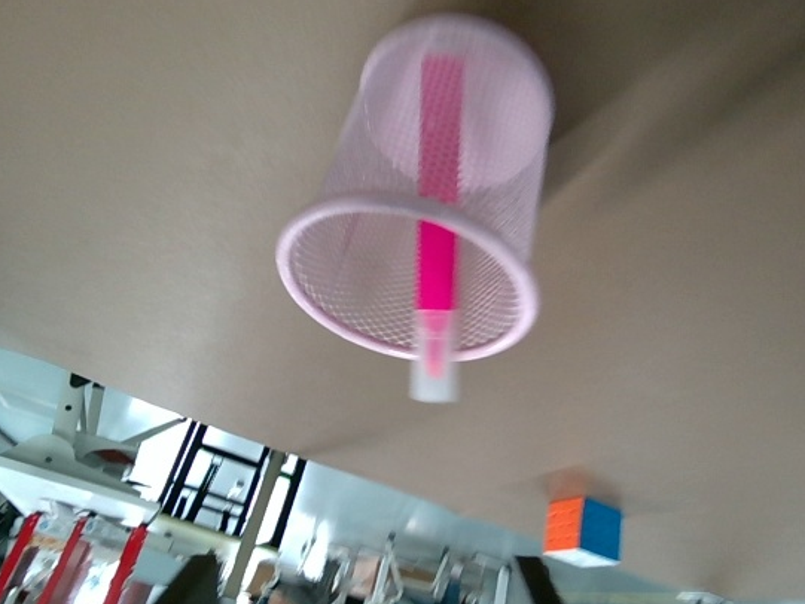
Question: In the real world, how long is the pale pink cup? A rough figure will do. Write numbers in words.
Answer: Thirteen centimetres.

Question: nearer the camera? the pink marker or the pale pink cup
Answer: The pale pink cup.

